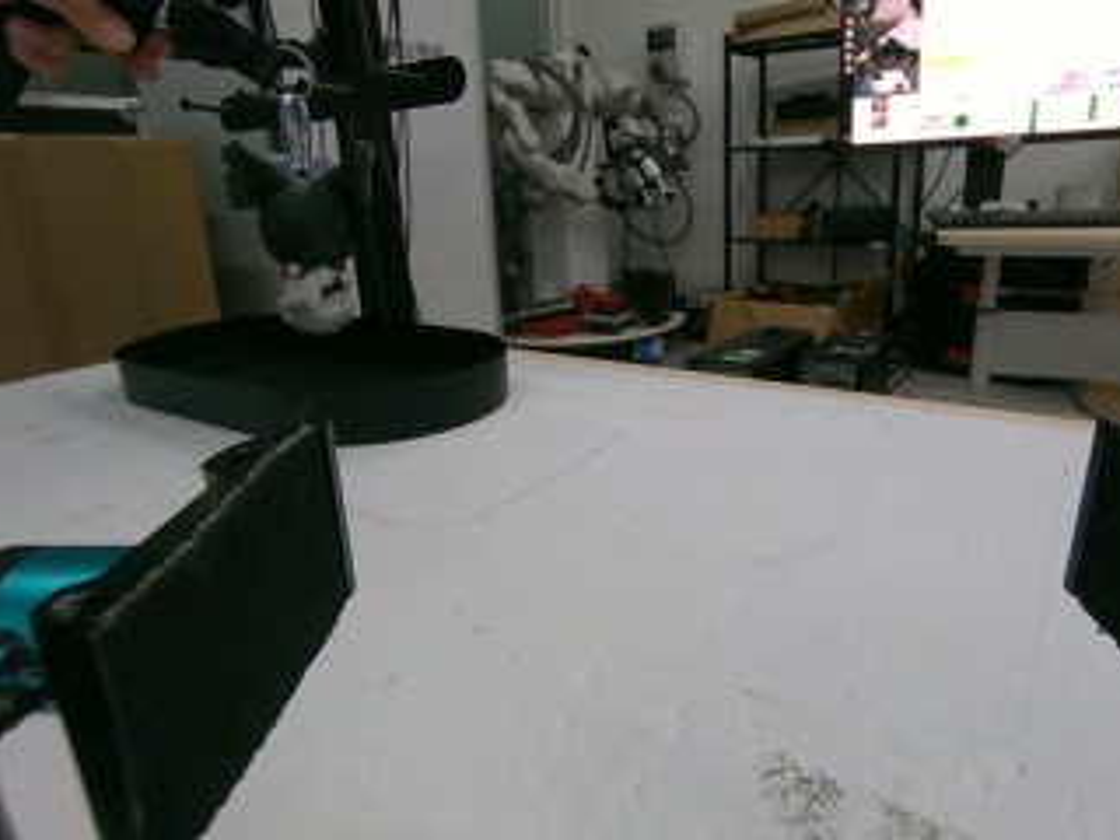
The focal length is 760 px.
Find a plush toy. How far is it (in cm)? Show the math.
Position in the image: (299, 201)
Opposite edges: (284, 159), (345, 323)
Apparent size = sqrt((345 - 284)^2 + (323 - 159)^2) = 175 px
Actual size: about 11.3 cm
Distance = focal length * actual size / apparent size = 760 * 11.3 / 175 = 49.1 cm
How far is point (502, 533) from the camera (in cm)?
29.9
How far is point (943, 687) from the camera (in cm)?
20.1
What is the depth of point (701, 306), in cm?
302.5
